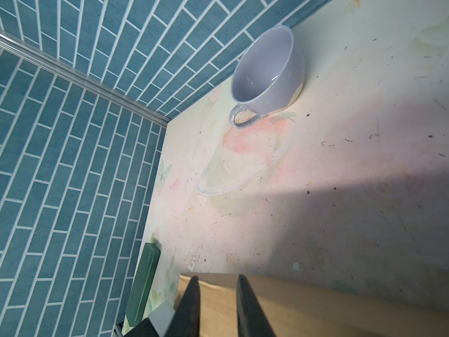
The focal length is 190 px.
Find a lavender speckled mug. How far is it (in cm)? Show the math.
Pixel: (277, 53)
Edges: (247, 48), (279, 111)
Size in pixels = sqrt((279 - 247)^2 + (111 - 48)^2) = 71 px
Actual size ≈ 12.3 cm
Distance = focal length * actual size / size in pixels = 190 * 12.3 / 71 = 32.9 cm
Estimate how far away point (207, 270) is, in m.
0.38
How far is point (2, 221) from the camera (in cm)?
50.6
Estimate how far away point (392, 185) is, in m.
0.20
